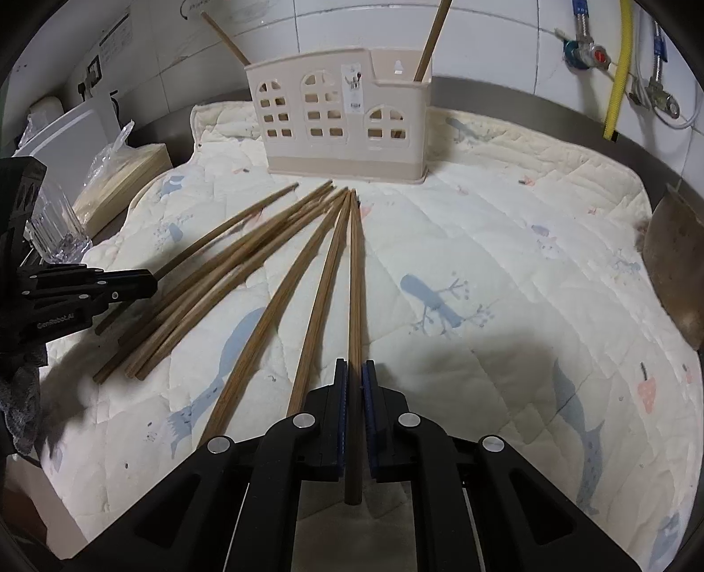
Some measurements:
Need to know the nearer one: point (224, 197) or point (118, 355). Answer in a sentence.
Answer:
Depth-wise, of point (224, 197) and point (118, 355), the nearer is point (118, 355).
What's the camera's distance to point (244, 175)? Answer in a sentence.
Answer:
Seen from the camera, point (244, 175) lies at a depth of 31.6 cm.
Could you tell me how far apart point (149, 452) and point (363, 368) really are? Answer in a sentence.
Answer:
The distance from point (149, 452) to point (363, 368) is 12.9 cm.
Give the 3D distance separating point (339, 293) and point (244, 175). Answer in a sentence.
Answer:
The vector from point (339, 293) to point (244, 175) has a length of 24.8 cm.
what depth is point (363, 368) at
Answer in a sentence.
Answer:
Point (363, 368) sits 11.6 cm from the camera.
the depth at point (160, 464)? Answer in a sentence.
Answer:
Seen from the camera, point (160, 464) lies at a depth of 9.4 cm.
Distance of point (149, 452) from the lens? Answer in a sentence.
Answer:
From the viewpoint of this photo, point (149, 452) is 9.8 cm away.
